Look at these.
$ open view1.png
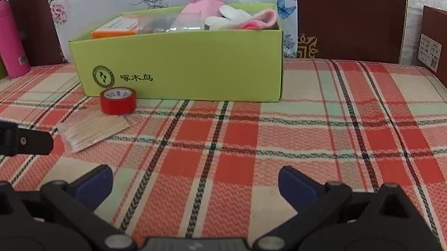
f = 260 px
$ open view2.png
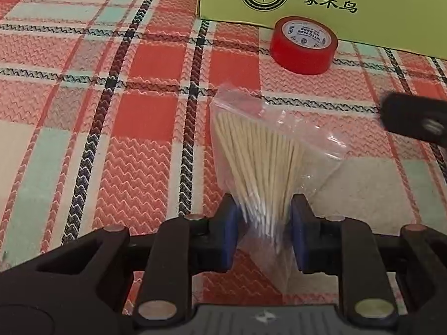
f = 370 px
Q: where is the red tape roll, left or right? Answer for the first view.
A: left
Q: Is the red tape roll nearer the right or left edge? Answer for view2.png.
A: right
